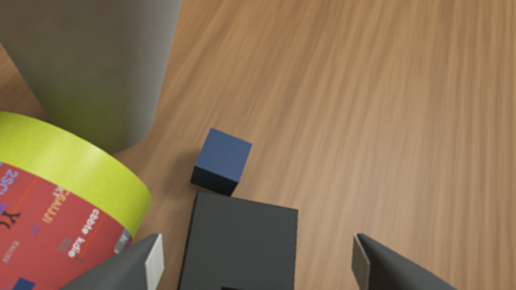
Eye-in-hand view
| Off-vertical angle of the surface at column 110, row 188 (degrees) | 47 |
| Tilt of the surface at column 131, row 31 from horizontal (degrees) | 85 |
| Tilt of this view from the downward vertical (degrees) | 31 |
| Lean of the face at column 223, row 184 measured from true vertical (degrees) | 0 |
